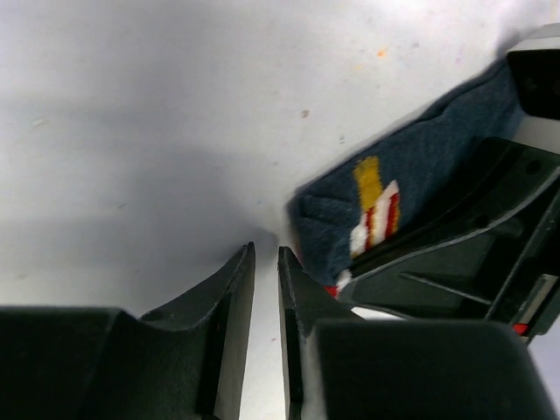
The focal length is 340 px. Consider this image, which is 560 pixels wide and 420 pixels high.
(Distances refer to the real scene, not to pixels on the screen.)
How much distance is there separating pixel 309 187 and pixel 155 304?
81mm

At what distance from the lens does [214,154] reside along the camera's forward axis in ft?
0.400

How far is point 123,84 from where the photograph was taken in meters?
0.096

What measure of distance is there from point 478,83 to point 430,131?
49 mm

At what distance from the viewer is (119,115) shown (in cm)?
9.9

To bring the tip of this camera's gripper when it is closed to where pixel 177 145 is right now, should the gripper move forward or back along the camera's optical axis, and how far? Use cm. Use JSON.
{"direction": "back", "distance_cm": 3.7}

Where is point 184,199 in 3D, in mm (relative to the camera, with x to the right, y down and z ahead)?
(-34, -5, 123)

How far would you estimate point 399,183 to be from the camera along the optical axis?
0.563ft

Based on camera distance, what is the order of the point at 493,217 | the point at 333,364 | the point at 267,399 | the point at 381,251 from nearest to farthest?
the point at 333,364 → the point at 493,217 → the point at 381,251 → the point at 267,399

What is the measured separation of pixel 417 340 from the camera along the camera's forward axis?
0.106ft

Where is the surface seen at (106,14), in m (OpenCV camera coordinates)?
(-0.044, -0.051, 0.087)

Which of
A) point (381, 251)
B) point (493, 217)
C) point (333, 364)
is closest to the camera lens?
point (333, 364)

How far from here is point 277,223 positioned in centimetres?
15.4

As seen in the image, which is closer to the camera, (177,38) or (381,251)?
(177,38)

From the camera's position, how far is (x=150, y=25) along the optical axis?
0.093 meters

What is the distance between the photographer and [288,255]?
127 millimetres

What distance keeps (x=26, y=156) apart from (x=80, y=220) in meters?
0.024

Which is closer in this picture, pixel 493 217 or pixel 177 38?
pixel 177 38

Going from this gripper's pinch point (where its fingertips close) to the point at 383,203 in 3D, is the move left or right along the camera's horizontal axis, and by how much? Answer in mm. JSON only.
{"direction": "right", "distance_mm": 58}

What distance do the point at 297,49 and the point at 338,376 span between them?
0.381 ft

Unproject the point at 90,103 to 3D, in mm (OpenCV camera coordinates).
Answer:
(-52, -30, 94)

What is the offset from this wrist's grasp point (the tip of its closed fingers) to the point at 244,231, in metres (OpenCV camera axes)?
(-0.009, -0.010, -0.004)

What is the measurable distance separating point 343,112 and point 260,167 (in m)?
0.044

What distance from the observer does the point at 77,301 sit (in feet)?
0.385

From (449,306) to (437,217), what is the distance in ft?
0.168

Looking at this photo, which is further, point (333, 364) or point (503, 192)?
point (503, 192)

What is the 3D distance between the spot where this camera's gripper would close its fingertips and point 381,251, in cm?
6.8
